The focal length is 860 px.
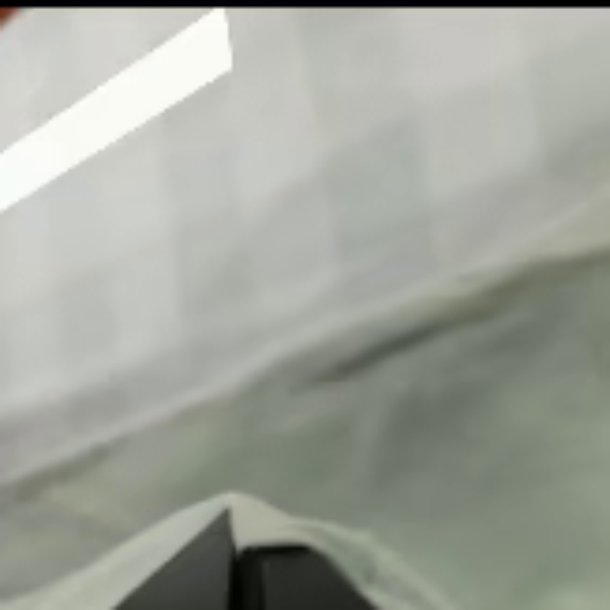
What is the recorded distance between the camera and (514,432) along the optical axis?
26.6 cm

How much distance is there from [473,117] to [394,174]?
1.25 inches

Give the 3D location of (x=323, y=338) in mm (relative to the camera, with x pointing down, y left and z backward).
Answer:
(12, -7, -315)

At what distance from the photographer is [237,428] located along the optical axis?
1.092ft

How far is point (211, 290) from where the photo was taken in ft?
1.147

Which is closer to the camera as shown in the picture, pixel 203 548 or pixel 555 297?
pixel 203 548

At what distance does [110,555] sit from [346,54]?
0.230m

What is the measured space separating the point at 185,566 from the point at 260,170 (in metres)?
0.213

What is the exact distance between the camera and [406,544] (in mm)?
284

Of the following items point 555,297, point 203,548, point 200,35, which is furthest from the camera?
point 200,35

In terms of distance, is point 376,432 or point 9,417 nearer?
point 376,432

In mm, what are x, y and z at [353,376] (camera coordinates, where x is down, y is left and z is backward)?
(25, -17, -305)

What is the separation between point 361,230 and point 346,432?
0.072m

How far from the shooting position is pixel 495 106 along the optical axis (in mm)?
287

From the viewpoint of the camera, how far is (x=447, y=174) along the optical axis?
29.4cm

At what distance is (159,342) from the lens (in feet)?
1.195

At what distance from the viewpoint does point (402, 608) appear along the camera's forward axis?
28.2cm

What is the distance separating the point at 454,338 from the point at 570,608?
88 mm

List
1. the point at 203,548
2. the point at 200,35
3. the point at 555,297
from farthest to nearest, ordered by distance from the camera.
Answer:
1. the point at 200,35
2. the point at 555,297
3. the point at 203,548

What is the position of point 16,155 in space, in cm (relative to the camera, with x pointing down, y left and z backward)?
(-7.7, 14.7, -43.4)

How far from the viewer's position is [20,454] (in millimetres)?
411

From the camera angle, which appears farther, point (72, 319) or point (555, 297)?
point (72, 319)

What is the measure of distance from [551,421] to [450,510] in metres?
0.044
